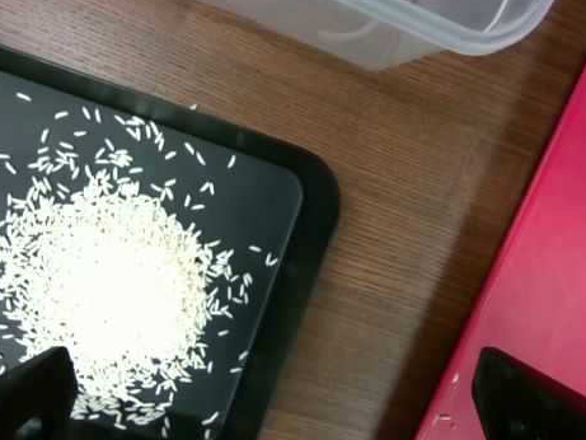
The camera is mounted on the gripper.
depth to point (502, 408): 85 mm
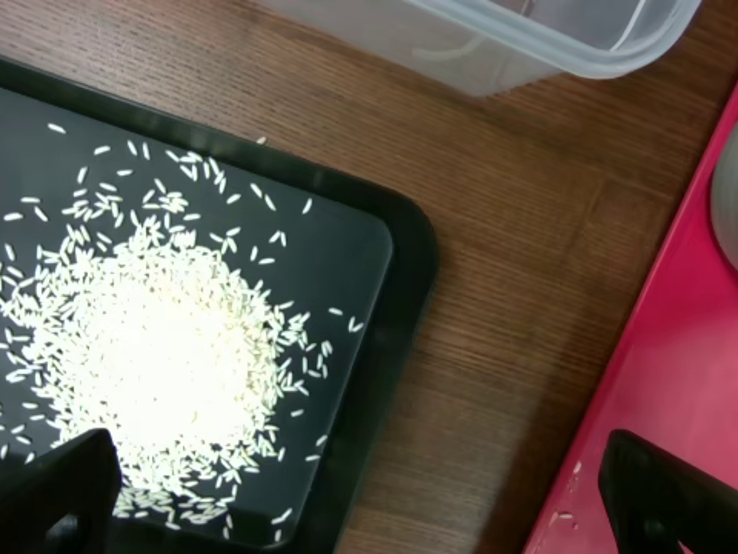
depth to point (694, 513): 70 mm
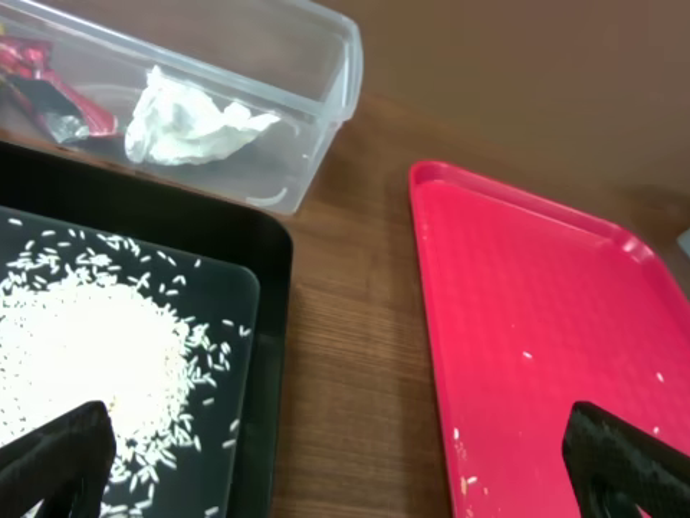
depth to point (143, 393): 222 mm
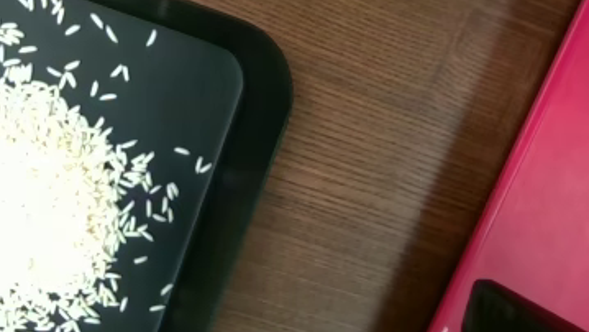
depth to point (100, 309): 222 mm
